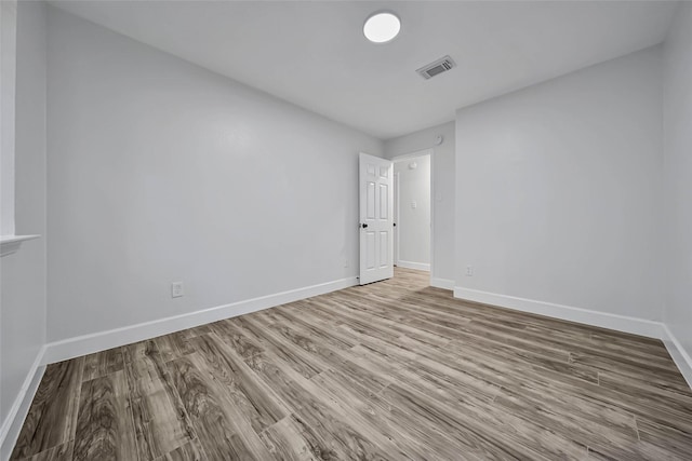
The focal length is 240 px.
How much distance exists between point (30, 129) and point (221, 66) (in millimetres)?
1501

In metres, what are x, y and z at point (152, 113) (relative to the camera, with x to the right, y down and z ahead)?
(-1.68, -1.01, 2.09)

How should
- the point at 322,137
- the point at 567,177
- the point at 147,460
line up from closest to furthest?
the point at 147,460, the point at 567,177, the point at 322,137

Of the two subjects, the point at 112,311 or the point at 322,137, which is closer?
the point at 112,311

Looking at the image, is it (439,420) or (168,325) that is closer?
(439,420)

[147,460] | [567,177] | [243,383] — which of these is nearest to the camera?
[147,460]

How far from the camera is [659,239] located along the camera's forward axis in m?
2.05

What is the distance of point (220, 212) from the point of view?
2479 mm

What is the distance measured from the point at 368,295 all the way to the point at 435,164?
2.28 meters

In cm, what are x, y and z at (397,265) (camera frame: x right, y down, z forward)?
(122, 82, 570)

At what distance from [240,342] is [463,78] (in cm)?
335

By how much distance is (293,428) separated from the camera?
1.15 m

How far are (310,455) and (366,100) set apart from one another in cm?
329

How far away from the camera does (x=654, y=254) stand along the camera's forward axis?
2076 mm

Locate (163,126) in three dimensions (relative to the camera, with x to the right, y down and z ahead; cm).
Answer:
(-162, -92, 214)

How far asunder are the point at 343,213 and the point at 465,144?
6.31 feet

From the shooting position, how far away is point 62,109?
5.67ft

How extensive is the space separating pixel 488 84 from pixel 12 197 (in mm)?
3834

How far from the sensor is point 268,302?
2.83m

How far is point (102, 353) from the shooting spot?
1.81 meters

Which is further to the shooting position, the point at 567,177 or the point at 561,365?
the point at 567,177

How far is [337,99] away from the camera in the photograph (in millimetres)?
2994

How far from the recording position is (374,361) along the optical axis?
5.64ft
